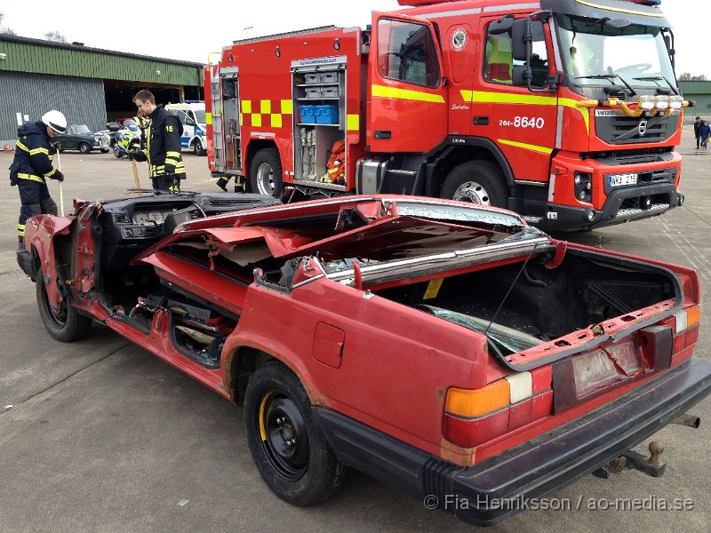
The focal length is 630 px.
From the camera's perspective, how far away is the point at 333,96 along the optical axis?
8820 millimetres

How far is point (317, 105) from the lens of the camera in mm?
9164

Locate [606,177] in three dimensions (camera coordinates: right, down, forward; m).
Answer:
(2.67, -0.95, 6.67)

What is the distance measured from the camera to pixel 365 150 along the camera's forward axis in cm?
869

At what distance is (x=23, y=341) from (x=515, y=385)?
4116 millimetres

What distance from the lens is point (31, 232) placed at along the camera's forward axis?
483 centimetres

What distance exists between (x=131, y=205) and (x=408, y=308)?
2.78m

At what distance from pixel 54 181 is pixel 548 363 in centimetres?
1495

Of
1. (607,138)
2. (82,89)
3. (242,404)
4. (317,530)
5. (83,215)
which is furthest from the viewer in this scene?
(82,89)

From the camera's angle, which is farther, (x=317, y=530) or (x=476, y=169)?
(x=476, y=169)

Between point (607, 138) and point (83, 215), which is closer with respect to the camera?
point (83, 215)

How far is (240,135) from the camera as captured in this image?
36.2ft

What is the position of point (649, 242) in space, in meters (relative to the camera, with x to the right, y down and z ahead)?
(3.95, -0.33, 8.45)

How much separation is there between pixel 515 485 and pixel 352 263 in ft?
3.57

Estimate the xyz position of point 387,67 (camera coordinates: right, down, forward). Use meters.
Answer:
(0.40, -2.53, 7.96)

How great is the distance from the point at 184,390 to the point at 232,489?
1.20 m

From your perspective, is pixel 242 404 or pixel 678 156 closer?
pixel 242 404

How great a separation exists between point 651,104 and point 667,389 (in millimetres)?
5116

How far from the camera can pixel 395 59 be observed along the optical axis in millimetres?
7965

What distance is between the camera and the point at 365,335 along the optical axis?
7.45 ft

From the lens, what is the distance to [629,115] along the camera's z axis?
22.2 feet

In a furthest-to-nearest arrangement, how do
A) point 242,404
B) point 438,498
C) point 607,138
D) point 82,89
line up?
1. point 82,89
2. point 607,138
3. point 242,404
4. point 438,498

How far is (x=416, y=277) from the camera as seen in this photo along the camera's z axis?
9.60 feet
